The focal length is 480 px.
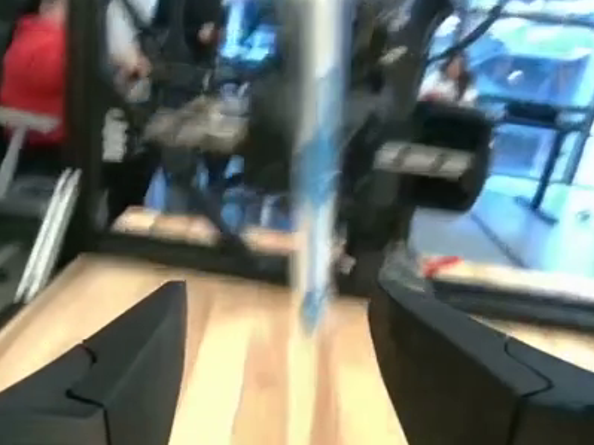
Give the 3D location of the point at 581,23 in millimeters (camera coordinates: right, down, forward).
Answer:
(2269, -1605, 4145)

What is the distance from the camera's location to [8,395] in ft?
0.186

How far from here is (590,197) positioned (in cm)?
439.5

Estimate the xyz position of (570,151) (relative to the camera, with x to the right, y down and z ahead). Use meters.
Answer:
(2.308, -0.608, 4.379)

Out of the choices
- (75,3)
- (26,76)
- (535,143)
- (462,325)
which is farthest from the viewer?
(535,143)

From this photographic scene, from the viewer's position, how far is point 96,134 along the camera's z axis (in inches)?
21.32

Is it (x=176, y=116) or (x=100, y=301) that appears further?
(x=100, y=301)

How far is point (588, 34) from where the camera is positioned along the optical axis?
13.656 feet

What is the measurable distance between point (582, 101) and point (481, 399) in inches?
194.95

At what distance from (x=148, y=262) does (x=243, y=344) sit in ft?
0.637

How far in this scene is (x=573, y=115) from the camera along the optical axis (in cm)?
430.1

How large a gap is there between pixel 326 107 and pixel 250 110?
0.097 m

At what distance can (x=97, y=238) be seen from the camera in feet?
1.971

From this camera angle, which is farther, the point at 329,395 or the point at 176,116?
the point at 329,395

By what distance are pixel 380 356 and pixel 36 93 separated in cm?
205.9

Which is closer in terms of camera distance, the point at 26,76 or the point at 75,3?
the point at 75,3

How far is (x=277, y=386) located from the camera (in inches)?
16.93

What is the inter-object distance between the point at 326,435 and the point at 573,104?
4691 millimetres

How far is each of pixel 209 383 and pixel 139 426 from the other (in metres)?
0.368

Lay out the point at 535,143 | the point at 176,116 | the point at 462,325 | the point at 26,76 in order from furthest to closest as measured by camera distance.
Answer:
the point at 535,143, the point at 26,76, the point at 176,116, the point at 462,325

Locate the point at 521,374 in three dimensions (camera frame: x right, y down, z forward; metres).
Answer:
(0.029, 0.020, 0.067)

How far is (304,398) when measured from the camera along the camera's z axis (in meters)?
0.422

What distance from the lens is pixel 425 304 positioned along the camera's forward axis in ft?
0.305
